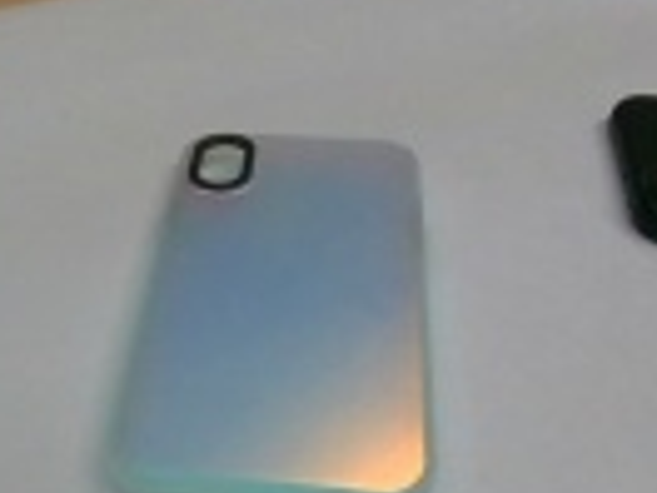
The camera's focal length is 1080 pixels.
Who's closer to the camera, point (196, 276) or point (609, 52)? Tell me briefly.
Point (196, 276), by the look of it.

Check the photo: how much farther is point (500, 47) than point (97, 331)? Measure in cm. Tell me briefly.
Something like 14.2 cm.

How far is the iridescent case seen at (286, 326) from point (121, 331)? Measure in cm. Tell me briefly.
About 4.5 cm.

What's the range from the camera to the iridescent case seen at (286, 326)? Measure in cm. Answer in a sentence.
I'd say 27.7 cm.

